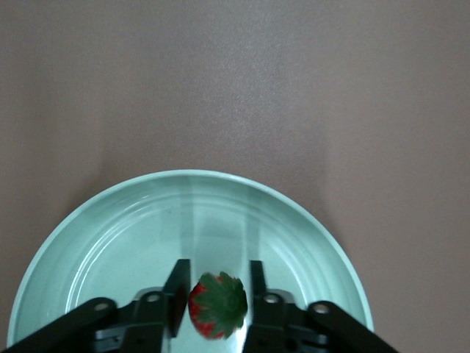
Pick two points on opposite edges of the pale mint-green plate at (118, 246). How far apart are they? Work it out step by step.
Physical span ≈ 16.7 cm
Edges: (32, 260), (339, 246)
Span in pixels = √((339 − 32)² + (260 − 246)²) = 307 px
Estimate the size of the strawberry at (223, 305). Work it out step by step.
Physical span ≈ 2.8 cm
Edges: (188, 305), (247, 305)
Span in pixels = 247 − 188 = 59 px
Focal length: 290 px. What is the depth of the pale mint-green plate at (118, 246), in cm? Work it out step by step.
Distance = focal length × physical span / span in pixels = 290 × 16.7 / 307 = 15.8 cm
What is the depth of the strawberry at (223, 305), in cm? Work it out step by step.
Distance = focal length × physical span / span in pixels = 290 × 2.8 / 59 = 13.8 cm
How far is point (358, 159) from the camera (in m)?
0.18
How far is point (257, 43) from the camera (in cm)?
17.7
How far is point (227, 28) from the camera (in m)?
0.18
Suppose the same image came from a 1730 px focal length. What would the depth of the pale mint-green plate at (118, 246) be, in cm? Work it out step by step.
Distance = focal length × physical span / span in pixels = 1730 × 16.7 / 307 = 94.1 cm
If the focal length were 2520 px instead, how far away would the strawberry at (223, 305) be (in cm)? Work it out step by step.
Distance = focal length × physical span / span in pixels = 2520 × 2.8 / 59 = 119.6 cm
